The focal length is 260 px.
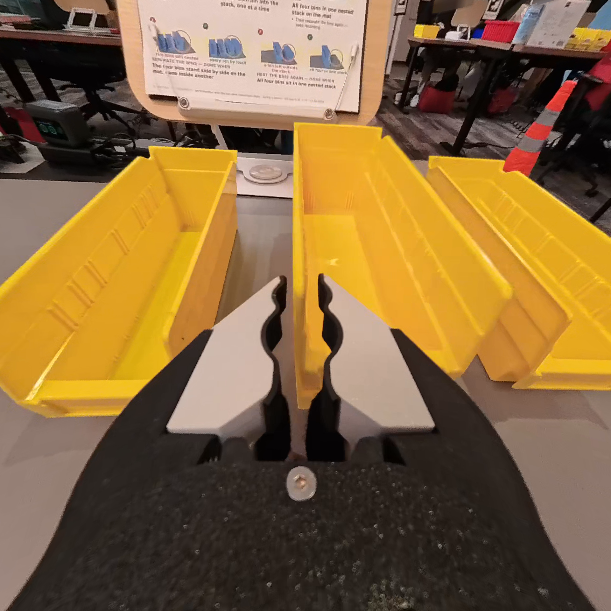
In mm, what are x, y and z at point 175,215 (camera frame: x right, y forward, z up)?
(-181, 357, 126)

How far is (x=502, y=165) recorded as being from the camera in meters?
0.35

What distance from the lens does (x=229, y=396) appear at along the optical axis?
0.07m

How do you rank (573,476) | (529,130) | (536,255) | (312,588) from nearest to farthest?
1. (312,588)
2. (573,476)
3. (536,255)
4. (529,130)

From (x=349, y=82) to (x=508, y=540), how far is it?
46.3cm

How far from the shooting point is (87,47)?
172.3 cm

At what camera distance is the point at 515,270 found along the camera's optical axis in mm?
204

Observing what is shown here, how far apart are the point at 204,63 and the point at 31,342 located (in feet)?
1.25

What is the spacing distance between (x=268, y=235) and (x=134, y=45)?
28.2 centimetres

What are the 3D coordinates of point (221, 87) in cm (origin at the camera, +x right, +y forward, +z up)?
(-11.2, 33.9, 28.9)

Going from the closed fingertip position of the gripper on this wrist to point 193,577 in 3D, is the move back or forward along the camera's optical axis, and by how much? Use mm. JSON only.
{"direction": "back", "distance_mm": 114}

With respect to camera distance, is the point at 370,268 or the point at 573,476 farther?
the point at 370,268

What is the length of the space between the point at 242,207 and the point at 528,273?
386 millimetres

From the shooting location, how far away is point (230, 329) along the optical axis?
0.311ft

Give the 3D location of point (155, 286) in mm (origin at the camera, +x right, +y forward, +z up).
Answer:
(-174, 297, 22)

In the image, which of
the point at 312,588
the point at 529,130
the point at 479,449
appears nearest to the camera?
the point at 312,588

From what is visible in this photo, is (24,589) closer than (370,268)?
Yes

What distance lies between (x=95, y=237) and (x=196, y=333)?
13.0cm

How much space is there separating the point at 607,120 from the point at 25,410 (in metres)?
3.08

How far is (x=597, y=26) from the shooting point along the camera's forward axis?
4.02 metres

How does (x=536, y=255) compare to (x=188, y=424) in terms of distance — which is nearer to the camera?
(x=188, y=424)

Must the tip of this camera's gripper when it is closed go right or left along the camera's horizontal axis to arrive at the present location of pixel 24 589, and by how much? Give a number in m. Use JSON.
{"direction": "left", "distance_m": 0.045}

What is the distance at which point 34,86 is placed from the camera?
2.65 metres

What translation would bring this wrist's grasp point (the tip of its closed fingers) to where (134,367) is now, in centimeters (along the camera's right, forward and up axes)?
(-15.4, 7.8, -7.0)

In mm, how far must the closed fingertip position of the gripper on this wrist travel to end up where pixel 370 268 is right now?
171

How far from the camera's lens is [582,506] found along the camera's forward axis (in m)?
0.18

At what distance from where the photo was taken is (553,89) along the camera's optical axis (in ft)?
12.19
